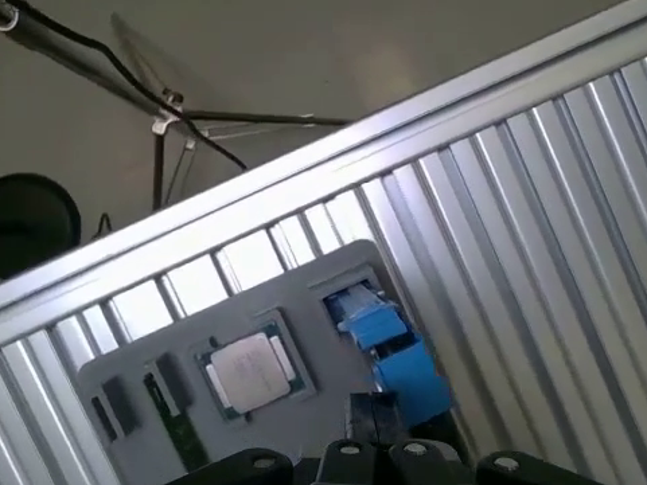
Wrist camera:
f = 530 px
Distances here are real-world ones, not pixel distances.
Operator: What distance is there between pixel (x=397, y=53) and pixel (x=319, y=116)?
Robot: Approx. 21.8 cm.
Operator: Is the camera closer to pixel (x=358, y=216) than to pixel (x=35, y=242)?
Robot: Yes.
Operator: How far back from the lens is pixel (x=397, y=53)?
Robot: Approx. 114.8 cm.
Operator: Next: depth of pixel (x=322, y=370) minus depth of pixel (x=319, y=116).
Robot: Approx. -82.2 cm.
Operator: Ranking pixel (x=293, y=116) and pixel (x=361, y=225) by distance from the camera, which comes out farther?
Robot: Pixel (x=293, y=116).
